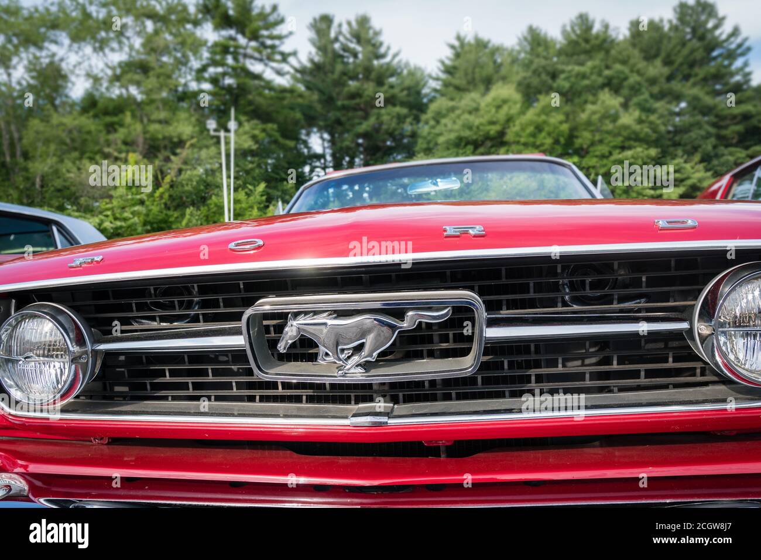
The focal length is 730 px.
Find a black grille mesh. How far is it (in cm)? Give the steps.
Position in the image: (424, 342)
Edges: (30, 295), (754, 258)
Size in pixels = √((754 - 30)² + (295 - 258)²) = 725 px
Physical size ≈ 125.6 cm
Depth = focal length × physical size / size in pixels = 730 × 125.6 / 725 = 126.5 cm
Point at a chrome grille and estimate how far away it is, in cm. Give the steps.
Position in the image: (477, 278)
Edges: (35, 299), (760, 256)
Size in pixels = √((760 - 35)² + (299 - 256)²) = 726 px
Physical size ≈ 124.7 cm
Depth = focal length × physical size / size in pixels = 730 × 124.7 / 726 = 125.4 cm
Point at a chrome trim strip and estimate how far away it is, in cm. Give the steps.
Position in the image: (490, 334)
Edges: (93, 347), (686, 324)
Size in pixels = √((686 - 93)² + (347 - 324)²) = 593 px
Physical size ≈ 102.1 cm
Depth = focal length × physical size / size in pixels = 730 × 102.1 / 593 = 125.7 cm
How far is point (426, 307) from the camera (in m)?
1.20
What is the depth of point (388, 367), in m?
1.23
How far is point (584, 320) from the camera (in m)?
1.23
